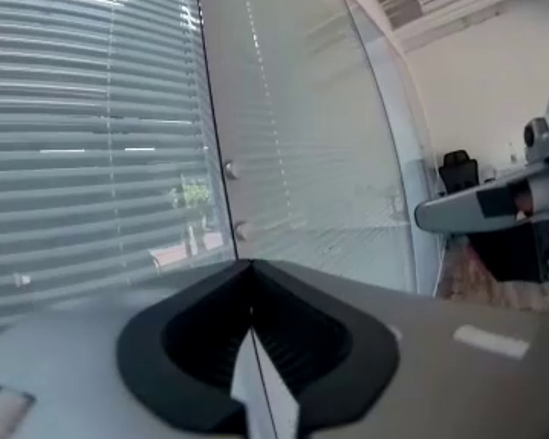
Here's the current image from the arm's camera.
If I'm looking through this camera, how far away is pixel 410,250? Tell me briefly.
I'd estimate 96.6 cm.
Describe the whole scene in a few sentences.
A dark gripper with pale pointed tips reaches over a smooth grey surface in what looks like an office. Behind it are horizontal blinds and a glossy panel with two round fittings along its edge. On the right, part of a grey and black machine is in view, with a black chair and a white wall farther back.
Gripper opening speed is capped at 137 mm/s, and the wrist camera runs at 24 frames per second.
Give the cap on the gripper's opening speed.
137 mm/s
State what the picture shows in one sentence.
It shows a wide-angle view past a gripper on a grey surface toward blinds, a shiny panel and a room with a black chair.
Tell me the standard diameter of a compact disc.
A standard compact disc is 120 mm in diameter.
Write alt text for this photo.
A black gripper over a grey surface, with window blinds, a glossy panel and an office chair behind it.
